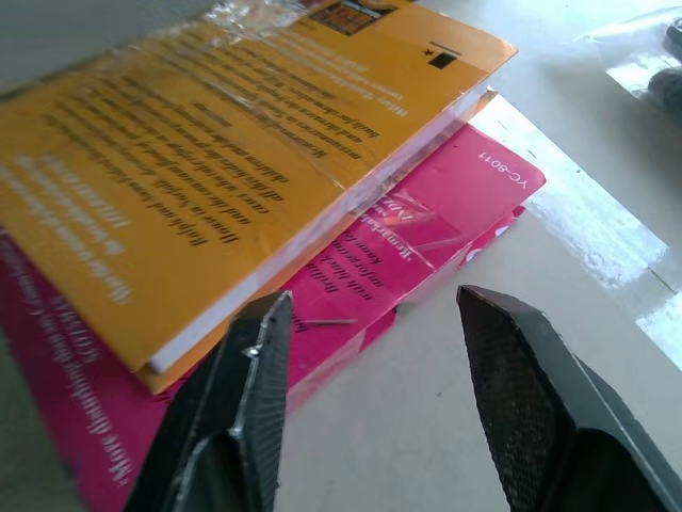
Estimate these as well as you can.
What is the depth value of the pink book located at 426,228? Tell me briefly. It's 6.6 inches away.
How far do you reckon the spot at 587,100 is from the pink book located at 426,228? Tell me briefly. I'd say 7.1 inches.
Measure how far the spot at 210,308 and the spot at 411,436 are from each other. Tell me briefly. Straight line: 3.3 inches.
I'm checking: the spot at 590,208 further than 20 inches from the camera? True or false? false
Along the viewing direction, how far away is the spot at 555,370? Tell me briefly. I'd say 2.6 inches.
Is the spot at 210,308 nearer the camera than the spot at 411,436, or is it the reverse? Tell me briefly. It's the spot at 210,308.
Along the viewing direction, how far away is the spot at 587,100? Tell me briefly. I'd estimate 10.4 inches.
